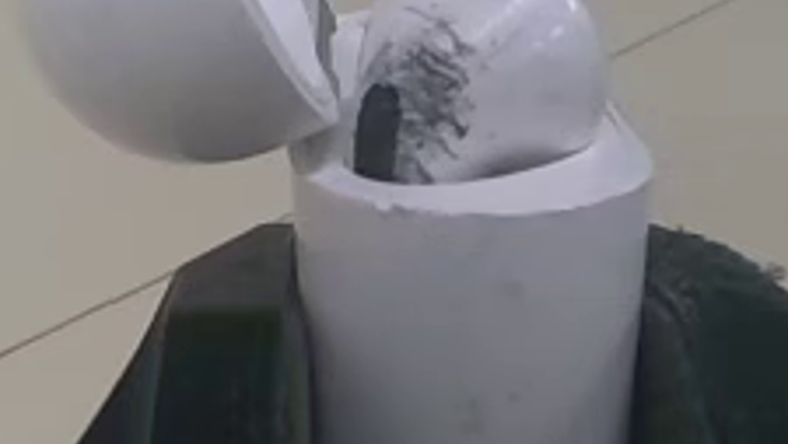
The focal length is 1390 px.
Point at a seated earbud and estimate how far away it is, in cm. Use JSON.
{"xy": [471, 57], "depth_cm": 7.2}
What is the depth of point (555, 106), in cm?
7.3
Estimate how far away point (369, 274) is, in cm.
7.2
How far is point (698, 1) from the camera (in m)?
0.51
